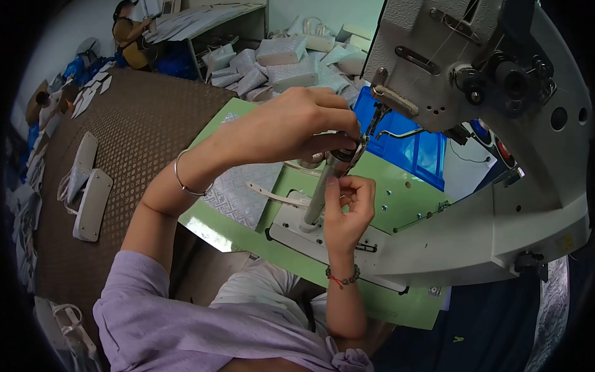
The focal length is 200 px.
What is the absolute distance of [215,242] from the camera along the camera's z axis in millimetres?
586

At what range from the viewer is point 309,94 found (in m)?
0.161

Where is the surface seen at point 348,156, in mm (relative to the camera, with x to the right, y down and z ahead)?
(61, -36, 230)

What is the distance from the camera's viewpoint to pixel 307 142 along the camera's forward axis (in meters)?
0.183

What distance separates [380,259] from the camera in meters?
0.573

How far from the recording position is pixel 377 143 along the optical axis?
2.561 ft

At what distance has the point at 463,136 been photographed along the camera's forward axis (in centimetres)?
14.8

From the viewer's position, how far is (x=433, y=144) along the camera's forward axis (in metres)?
0.805

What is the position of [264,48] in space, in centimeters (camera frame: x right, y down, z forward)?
(-25.9, -102.6, 118.9)

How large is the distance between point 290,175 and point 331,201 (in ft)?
1.480

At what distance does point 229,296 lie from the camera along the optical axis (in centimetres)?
46.7

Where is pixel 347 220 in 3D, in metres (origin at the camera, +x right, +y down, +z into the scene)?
(0.065, 0.045, 0.249)

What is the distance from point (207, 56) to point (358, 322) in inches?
95.30

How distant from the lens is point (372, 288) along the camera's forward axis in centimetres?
56.4
